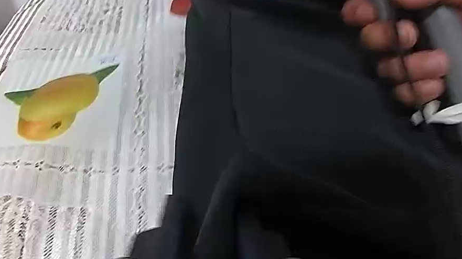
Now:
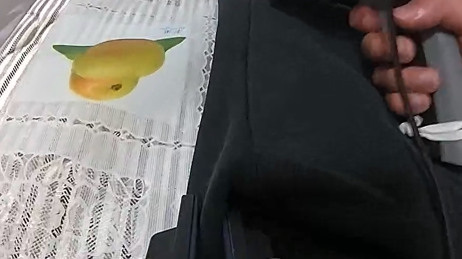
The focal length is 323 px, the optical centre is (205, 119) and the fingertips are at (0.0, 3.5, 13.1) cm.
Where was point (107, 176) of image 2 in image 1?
[55, 208]
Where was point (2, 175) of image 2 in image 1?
out of view
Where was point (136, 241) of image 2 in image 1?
out of view
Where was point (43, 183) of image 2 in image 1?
[3, 222]
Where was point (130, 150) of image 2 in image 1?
[73, 182]
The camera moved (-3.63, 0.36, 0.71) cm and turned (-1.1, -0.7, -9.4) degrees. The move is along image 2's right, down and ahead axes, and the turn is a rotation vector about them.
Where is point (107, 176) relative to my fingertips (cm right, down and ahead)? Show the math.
Match in image 1: (55, 208)
Lens distortion: too large to triangulate
Depth by eye ≈ 14.3 cm
Right of the camera ≈ -4.5 cm
Down from the camera ≈ 2.6 cm
From the fingertips = (right, down, depth) - fingertips = (-4.5, 2.6, 14.3) - (0.0, 3.5, 13.1) = (-4.5, -0.9, 1.2) cm
Between the fingers? maybe
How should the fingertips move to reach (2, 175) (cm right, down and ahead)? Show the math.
Match in image 1: out of view, so can't triangulate
Depth by eye ≈ 13.3 cm
Right of the camera ≈ -9.9 cm
Down from the camera ≈ 2.7 cm
From the fingertips = (right, down, depth) - fingertips = (-9.9, 2.7, 13.3) - (0.0, 3.5, 13.1) = (-9.9, -0.8, 0.2) cm
Between the fingers? no
